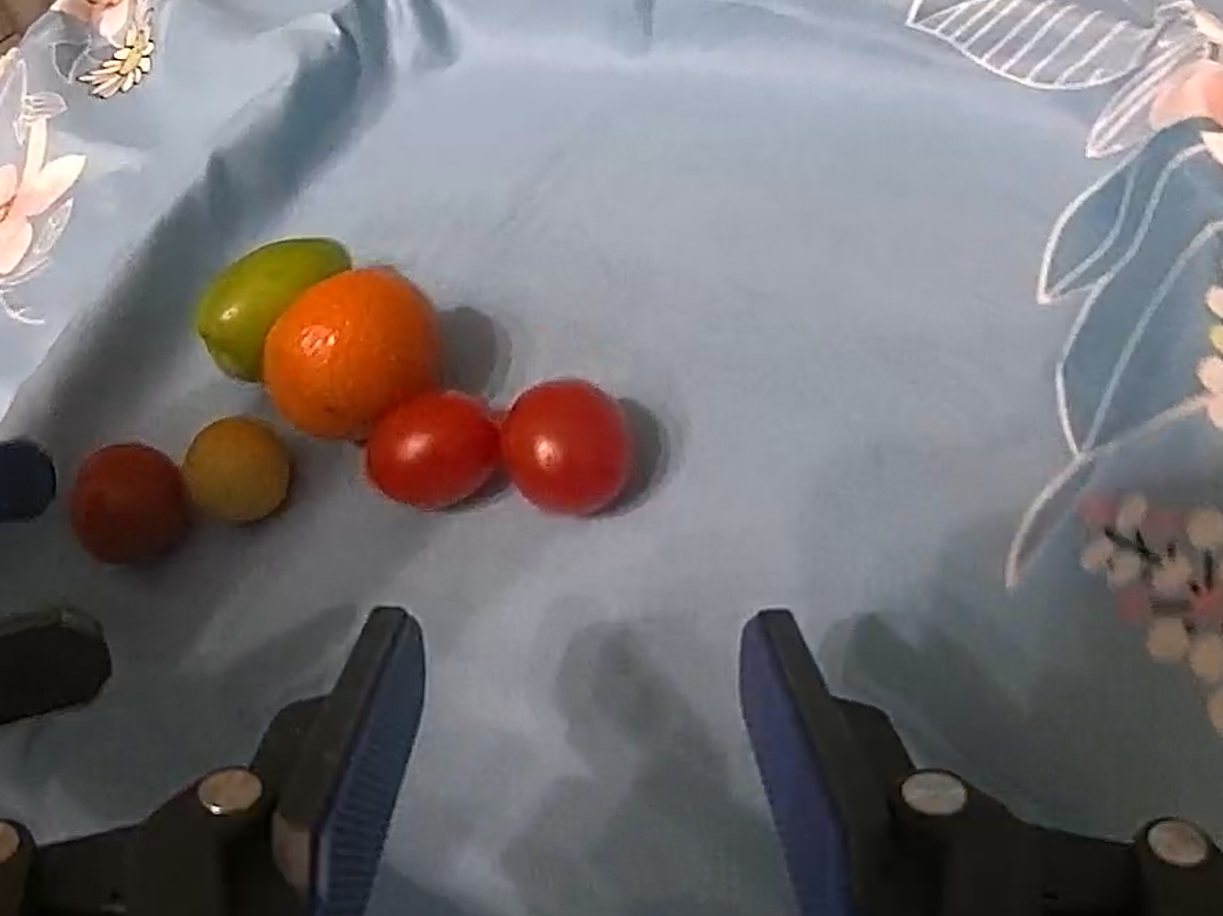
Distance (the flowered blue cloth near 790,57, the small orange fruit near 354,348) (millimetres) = 162
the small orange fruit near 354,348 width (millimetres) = 42
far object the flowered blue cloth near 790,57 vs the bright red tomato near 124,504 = flowered blue cloth
